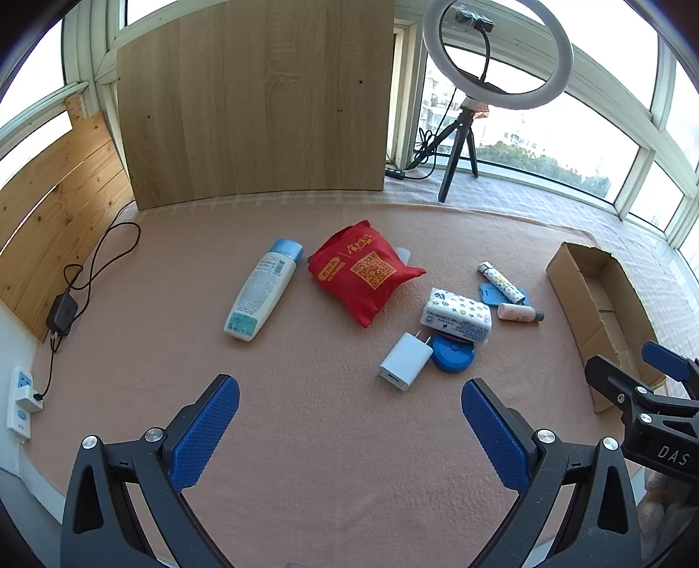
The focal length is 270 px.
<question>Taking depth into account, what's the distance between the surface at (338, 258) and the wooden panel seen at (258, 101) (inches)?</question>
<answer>13.0 in</answer>
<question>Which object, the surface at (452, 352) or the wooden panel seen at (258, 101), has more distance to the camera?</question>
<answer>the wooden panel seen at (258, 101)</answer>
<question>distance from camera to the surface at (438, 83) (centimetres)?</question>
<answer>42.0 cm</answer>
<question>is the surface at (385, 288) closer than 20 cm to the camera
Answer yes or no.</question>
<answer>no</answer>
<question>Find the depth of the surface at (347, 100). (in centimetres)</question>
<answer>36.1 cm</answer>
